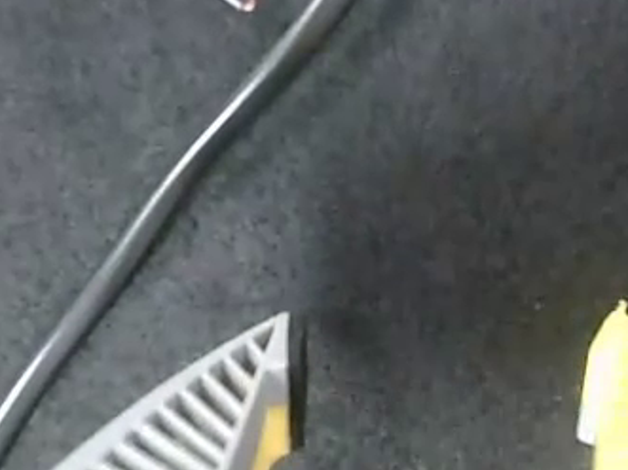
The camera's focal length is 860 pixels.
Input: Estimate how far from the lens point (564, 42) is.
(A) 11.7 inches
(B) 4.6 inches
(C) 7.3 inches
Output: B
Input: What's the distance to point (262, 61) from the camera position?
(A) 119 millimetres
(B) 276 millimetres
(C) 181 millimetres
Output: A
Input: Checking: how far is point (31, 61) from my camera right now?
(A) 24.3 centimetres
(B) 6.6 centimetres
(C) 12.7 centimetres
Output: C
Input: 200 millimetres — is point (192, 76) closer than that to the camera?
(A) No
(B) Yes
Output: B
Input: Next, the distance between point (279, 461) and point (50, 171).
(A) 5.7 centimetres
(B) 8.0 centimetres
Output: A
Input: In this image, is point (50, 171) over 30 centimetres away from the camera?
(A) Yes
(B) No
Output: B
